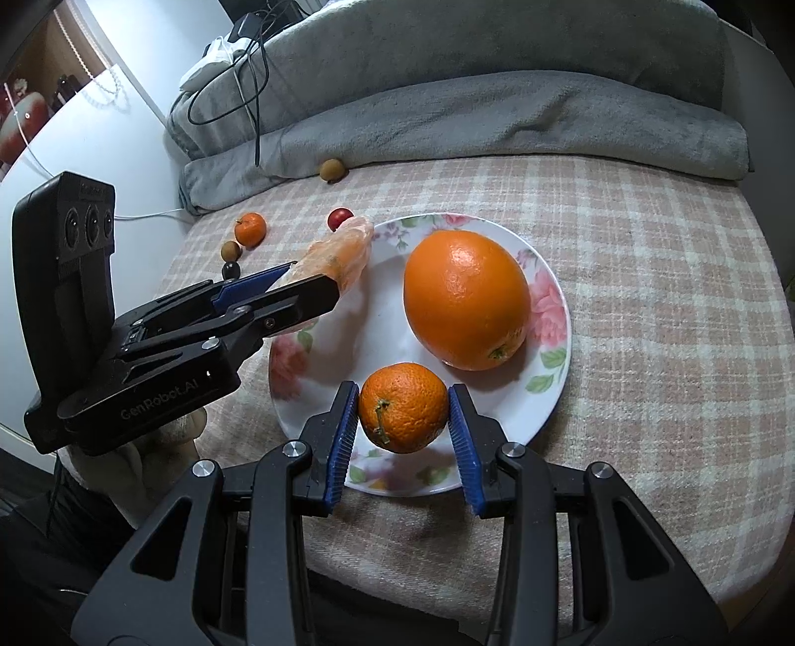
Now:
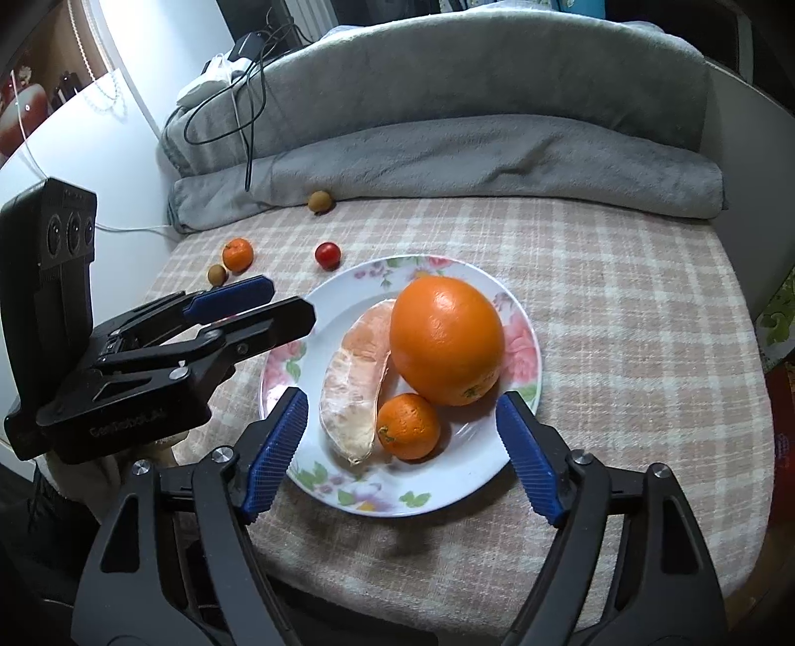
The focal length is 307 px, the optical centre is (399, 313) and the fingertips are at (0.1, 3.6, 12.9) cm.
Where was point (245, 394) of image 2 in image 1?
[260, 369]
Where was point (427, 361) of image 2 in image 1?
[446, 319]
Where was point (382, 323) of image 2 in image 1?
[398, 285]
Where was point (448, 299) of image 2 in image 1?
[465, 252]
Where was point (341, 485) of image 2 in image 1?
[354, 461]
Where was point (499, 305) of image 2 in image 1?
[522, 262]
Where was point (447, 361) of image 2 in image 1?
[468, 318]
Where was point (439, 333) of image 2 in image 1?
[457, 288]
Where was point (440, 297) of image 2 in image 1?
[457, 251]
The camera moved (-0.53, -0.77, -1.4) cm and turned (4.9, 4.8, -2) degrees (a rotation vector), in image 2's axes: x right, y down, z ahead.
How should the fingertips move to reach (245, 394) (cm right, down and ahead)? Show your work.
In image 1: (260, 369)
Lens distortion: too large to triangulate
Depth by eye ≈ 23.0 cm
Right of the camera ≈ -13.0 cm
Down from the camera ≈ 6.8 cm
Offset = (right, down, depth) − fingertips = (-13.0, 6.8, 23.0) − (0.1, 3.6, 12.9) = (-13.1, 3.2, 10.1) cm
Would the fingertips close on that exact spot? no
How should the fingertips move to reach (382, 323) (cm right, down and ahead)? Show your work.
In image 1: (398, 285)
Lens distortion: small
With the camera's turn undone = (398, 285) rotated by (-4.9, -4.8, 2) degrees = (373, 311)
Disparity in y = 311 − 323 = -12 px
Pixels from centre = 311 − 313 = -2 px
Depth = (focal length × move down − pixels from centre × move ahead) ÷ disparity = (307 × (-0.77) − (-2) × (-1.4)) ÷ (-12) = (-236.39 − 2.8) ÷ (-12) = -239.19 ÷ (-12) = 19.9 cm
Right of the camera = (x − centre x) × depth ÷ focal length = (382 − 399) × 19.9 ÷ 307 = -1.1 cm
Down from the camera = (y − centre y) × depth ÷ focal length = (323 − 313) × 19.9 ÷ 307 = 0.6 cm
Offset = (right, down, depth) − fingertips = (-1.1, 0.6, 19.9) − (0.1, 3.6, 12.9) = (-1.2, -3.0, 7.0) cm
Would the fingertips close on that exact spot? no
